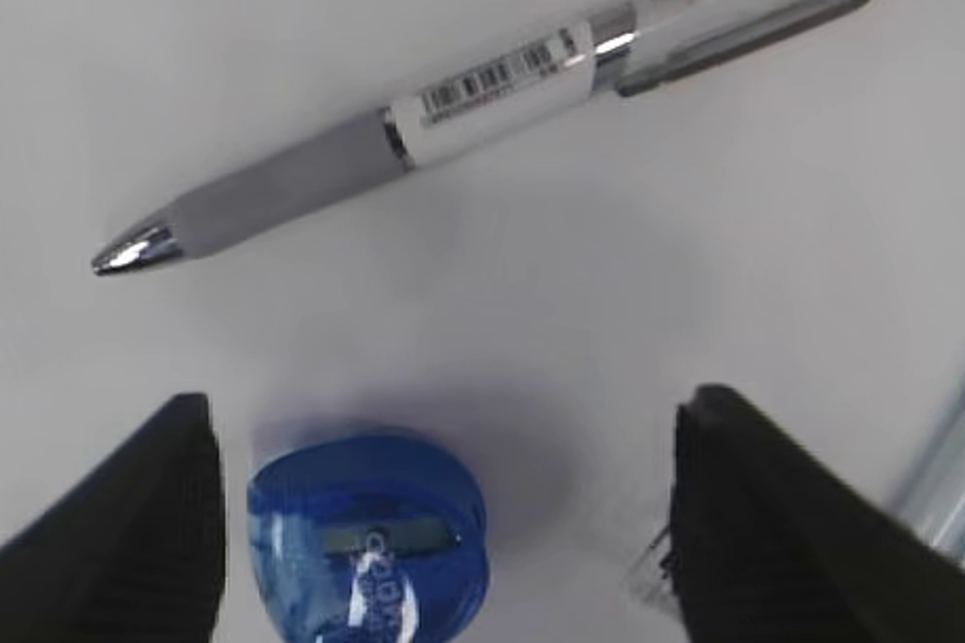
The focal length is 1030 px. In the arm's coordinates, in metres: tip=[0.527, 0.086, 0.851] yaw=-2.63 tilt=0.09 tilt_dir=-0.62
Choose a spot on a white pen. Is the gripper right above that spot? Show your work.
White pen: pixel (523, 76)
Where the gripper would land: (450, 239)
Offset right in the picture ≈ 0.011 m
Offset up in the picture ≈ 0.029 m
Picture right, in the arm's axes = (cos(yaw), sin(yaw)) = (cos(-2.63), sin(-2.63)) = (-0.872, -0.490)
Picture up, in the arm's axes = (-sin(yaw), cos(yaw)) = (0.490, -0.872)
Move = offset right · picture right + offset up · picture up = 0.011 · (-0.872, -0.490) + 0.029 · (0.490, -0.872) = (0.005, -0.031) m
Goal = tip + move = (0.527, 0.086) + (0.005, -0.031) = (0.532, 0.055) m
Distance to move = √(0.005² + (-0.031)²) = 0.031 m
Lined up (within 0.02 m)? 0.031 ≥ 0.02, so no
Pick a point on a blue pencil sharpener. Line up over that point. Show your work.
Blue pencil sharpener: pixel (369, 547)
Where the gripper would land: (450, 239)
Offset right in the picture ≈ -0.012 m
Offset up in the picture ≈ -0.045 m
Picture right, in the arm's axes = (cos(yaw), sin(yaw)) = (cos(-2.63), sin(-2.63)) = (-0.872, -0.490)
Picture up, in the arm's axes = (-sin(yaw), cos(yaw)) = (0.490, -0.872)
Move = offset right · picture right + offset up · picture up = -0.012 · (-0.872, -0.490) + (-0.045) · (0.490, -0.872) = (-0.012, 0.045) m
Goal = tip + move = (0.527, 0.086) + (-0.012, 0.045) = (0.515, 0.131) m
Distance to move = √((-0.012)² + 0.045²) = 0.047 m
Lined up before moving (within 0.02 m)? 0.047 ≥ 0.02, so no
